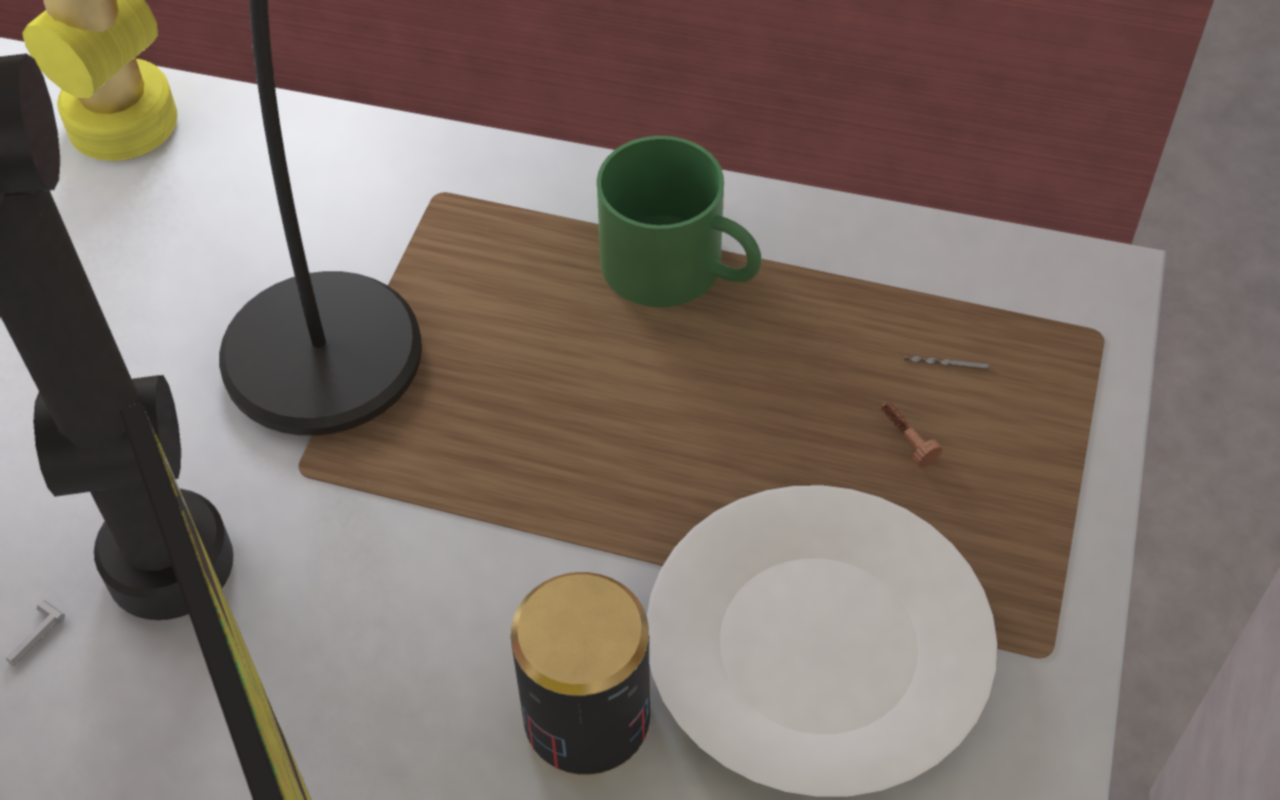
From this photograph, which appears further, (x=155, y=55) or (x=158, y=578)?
(x=155, y=55)

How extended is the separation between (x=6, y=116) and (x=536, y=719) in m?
0.419

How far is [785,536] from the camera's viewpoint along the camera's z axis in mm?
1031

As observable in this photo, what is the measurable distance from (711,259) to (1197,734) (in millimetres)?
847

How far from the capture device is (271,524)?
3.456 feet

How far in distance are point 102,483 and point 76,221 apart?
1.219ft

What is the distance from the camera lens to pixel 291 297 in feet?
3.739

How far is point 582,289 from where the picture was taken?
116.4 centimetres

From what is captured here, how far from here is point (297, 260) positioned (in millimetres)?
1042

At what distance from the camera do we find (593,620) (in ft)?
2.904

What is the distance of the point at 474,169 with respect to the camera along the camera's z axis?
1237 millimetres

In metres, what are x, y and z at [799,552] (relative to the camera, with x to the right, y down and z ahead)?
(0.099, 0.095, 1.028)

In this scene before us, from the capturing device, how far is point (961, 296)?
3.801 ft

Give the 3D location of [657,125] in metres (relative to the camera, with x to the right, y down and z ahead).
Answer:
(0.016, -0.257, 1.553)

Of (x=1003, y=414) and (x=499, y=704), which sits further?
(x=1003, y=414)

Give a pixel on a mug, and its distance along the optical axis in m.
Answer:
(666,197), 1.184 m

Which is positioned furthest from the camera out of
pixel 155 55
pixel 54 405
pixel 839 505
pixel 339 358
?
pixel 155 55

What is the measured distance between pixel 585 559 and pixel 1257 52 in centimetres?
193.1
